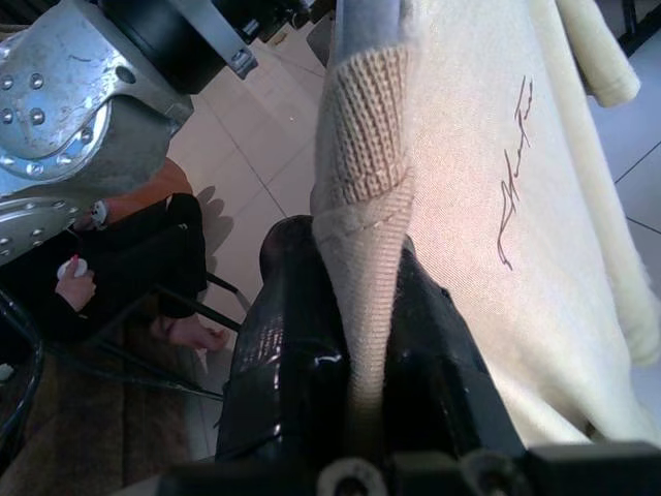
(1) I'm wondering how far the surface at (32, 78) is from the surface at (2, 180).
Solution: ~1.4 inches
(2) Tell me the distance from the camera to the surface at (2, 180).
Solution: ~5.6 inches
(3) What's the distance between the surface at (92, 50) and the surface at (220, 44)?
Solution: ~1.6 inches
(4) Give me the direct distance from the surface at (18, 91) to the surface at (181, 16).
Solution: ~2.4 inches
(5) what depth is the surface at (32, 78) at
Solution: ~5.5 inches
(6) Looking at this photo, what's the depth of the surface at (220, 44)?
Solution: ~5.8 inches
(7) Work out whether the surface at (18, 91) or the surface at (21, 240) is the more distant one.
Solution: The surface at (21, 240)
